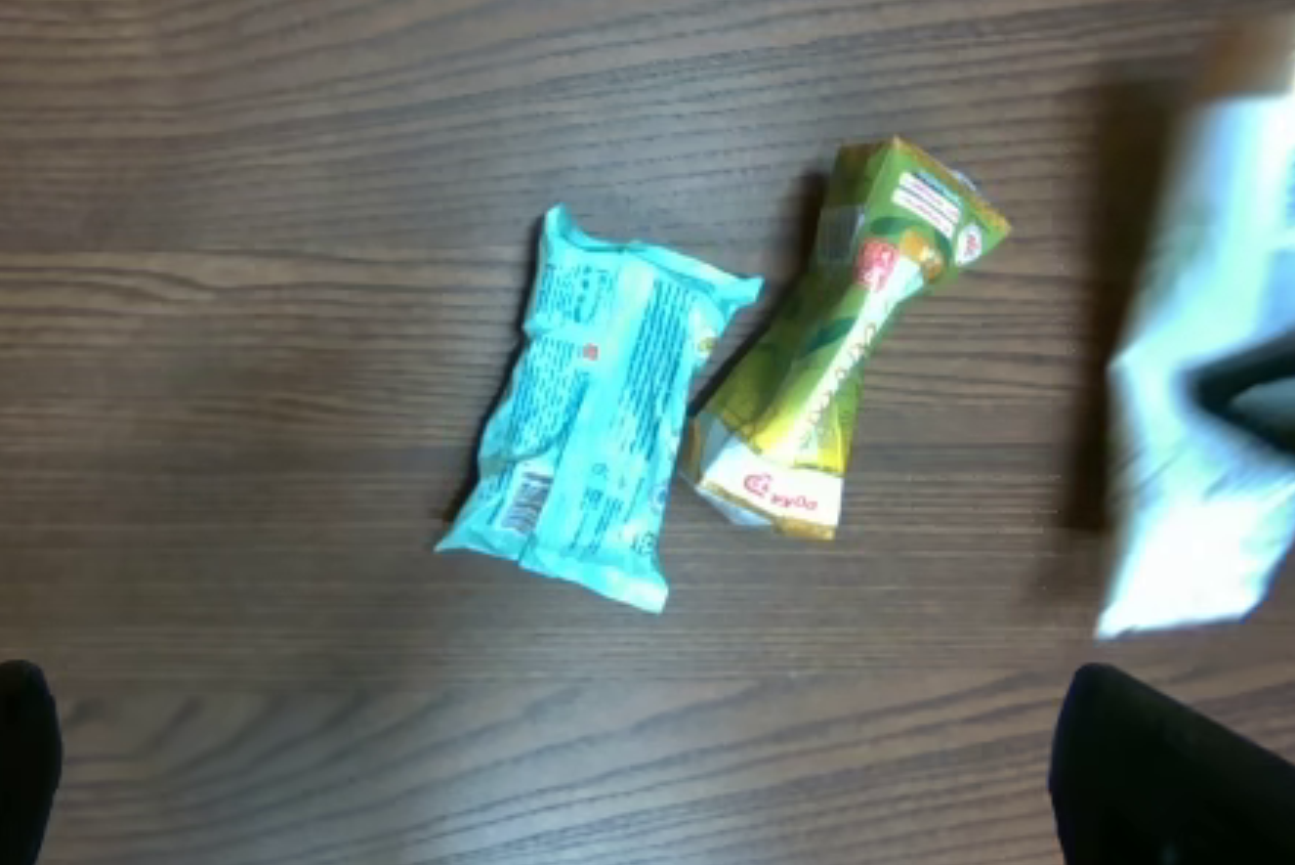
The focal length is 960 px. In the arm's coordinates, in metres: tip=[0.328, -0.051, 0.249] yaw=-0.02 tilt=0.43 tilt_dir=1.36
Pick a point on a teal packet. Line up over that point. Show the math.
Teal packet: at (631, 309)
Where the gripper would land: (475, 453)
Gap right in the image ≈ 0.052 m
Gap up in the image ≈ 0.051 m
Image right, in the arm's axes = (cos(yaw), sin(yaw)) = (cos(-0.02), sin(-0.02)) = (1.000, -0.020)
Image up, in the arm's axes = (-sin(yaw), cos(yaw)) = (0.020, 1.000)
Move = gap right × image right + gap up × image up = 0.052 × (1.000, -0.020) + 0.051 × (0.020, 1.000) = (0.053, 0.050) m
Goal = tip + move = (0.328, -0.051) + (0.053, 0.050) = (0.381, -0.001) m
Distance to move = √(0.053² + 0.050²) = 0.073 m
Lined up before the move (within 0.02 m)? 0.073 ≥ 0.02, so no
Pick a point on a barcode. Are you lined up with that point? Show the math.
Barcode: at (531, 482)
Where the gripper would land: (475, 453)
Gap right in the image ≈ 0.019 m
Gap up in the image ≈ -0.009 m
Image right, in the arm's axes = (cos(yaw), sin(yaw)) = (cos(-0.02), sin(-0.02)) = (1.000, -0.020)
Image up, in the arm's axes = (-sin(yaw), cos(yaw)) = (0.020, 1.000)
Move = gap right × image right + gap up × image up = 0.019 × (1.000, -0.020) + (-0.009) × (0.020, 1.000) = (0.019, -0.009) m
Goal = tip + move = (0.328, -0.051) + (0.019, -0.009) = (0.347, -0.060) m
Distance to move = √(0.019² + (-0.009)²) = 0.021 m
Lined up (within 0.02 m)? 0.021 ≥ 0.02, so no
